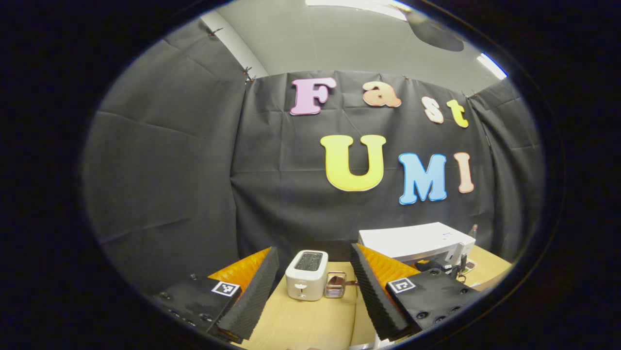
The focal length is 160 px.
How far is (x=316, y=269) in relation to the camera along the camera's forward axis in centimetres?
46.3

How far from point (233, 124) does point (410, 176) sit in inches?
41.77

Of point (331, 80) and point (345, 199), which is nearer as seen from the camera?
point (345, 199)

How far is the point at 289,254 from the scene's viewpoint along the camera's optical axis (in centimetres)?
74.7

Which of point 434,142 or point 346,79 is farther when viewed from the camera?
point 346,79

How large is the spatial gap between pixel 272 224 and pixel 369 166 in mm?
608

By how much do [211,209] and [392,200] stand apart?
2.955ft

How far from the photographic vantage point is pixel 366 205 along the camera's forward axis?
735mm

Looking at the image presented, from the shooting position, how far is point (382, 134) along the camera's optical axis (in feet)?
2.559

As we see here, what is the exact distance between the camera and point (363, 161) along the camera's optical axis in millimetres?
771

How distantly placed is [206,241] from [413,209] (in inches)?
41.75

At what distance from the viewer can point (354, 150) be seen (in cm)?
78.3

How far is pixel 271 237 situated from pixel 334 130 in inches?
29.37

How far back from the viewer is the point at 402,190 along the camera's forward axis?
72.7 centimetres

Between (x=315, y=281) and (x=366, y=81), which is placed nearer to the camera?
(x=315, y=281)

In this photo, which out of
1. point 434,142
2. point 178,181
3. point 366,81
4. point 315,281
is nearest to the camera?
point 315,281

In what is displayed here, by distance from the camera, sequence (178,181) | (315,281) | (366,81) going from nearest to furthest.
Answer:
(315,281), (178,181), (366,81)

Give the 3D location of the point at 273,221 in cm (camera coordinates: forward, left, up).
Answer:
(76.6, 19.3, -25.8)

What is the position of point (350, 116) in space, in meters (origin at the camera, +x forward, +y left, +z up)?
(0.819, -0.230, 0.402)

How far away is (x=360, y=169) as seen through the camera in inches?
30.12

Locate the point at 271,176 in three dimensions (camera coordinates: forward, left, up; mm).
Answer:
(786, 199, 7)

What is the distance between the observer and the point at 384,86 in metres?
0.808

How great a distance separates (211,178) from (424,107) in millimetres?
1403
